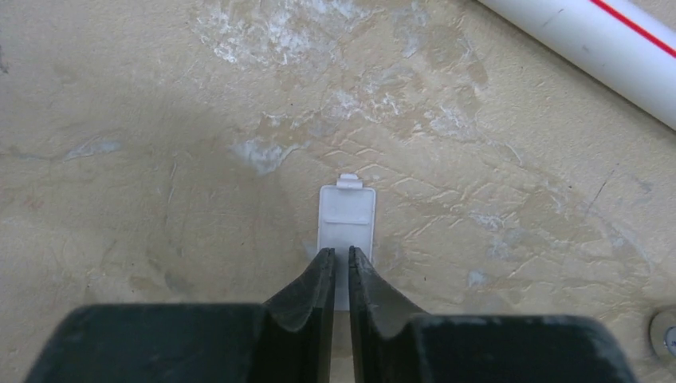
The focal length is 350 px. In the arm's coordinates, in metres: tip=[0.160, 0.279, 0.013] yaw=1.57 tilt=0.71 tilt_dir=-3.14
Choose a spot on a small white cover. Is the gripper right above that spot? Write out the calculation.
Small white cover: at (346, 199)
Going straight down, the gripper lands at: (340, 253)
Error right in the image ≈ 0.003 m
Error up in the image ≈ 0.024 m
Image right, in the arm's axes = (cos(yaw), sin(yaw)) = (cos(1.57), sin(1.57)) = (0.001, 1.000)
Image up, in the arm's axes = (-sin(yaw), cos(yaw)) = (-1.000, 0.001)
Move = error right × image right + error up × image up = 0.003 × (0.001, 1.000) + 0.024 × (-1.000, 0.001) = (-0.024, 0.003) m
Goal = tip + move = (0.160, 0.279) + (-0.024, 0.003) = (0.136, 0.282) m
Length of the move = √((-0.024)² + 0.003²) = 0.024 m
Lined up (within 0.02 m)? 0.024 ≥ 0.02, so no
